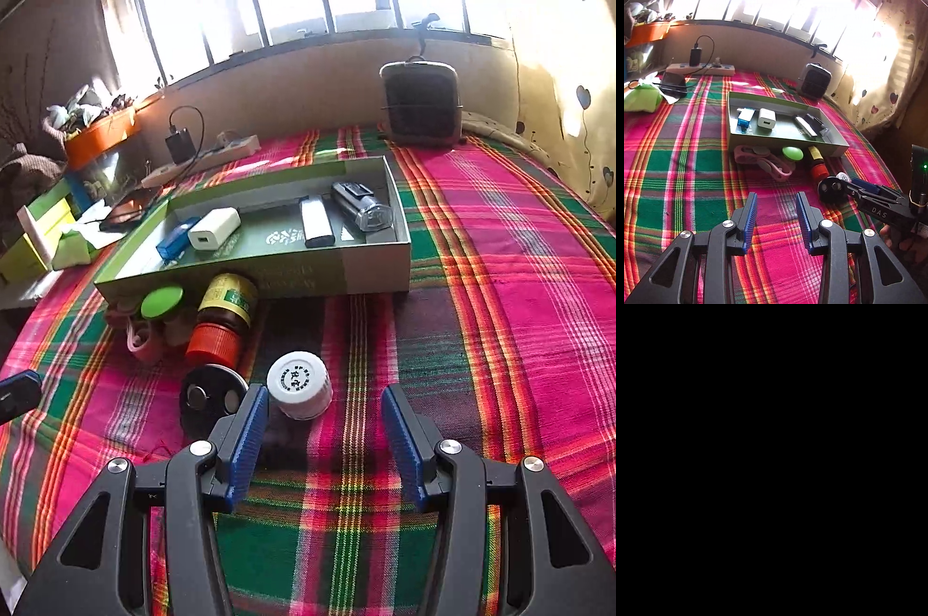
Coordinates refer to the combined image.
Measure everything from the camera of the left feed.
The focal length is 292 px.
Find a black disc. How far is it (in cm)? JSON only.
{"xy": [210, 396], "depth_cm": 12.2}
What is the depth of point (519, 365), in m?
0.122
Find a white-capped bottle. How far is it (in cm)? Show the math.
Location: (300, 382)
Opposite edges: (285, 354), (315, 417)
Span in pixels = √((315 − 285)² + (417 − 354)²) = 70 px
Physical span ≈ 3.1 cm
Distance from the camera = focal length × physical span / span in pixels = 292 × 3.1 / 70 = 12.9 cm
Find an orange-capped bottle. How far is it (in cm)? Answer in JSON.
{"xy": [221, 317], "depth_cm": 14.4}
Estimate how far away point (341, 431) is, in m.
0.121
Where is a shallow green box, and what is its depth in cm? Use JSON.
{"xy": [370, 274], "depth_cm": 16.1}
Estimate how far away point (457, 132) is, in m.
0.322
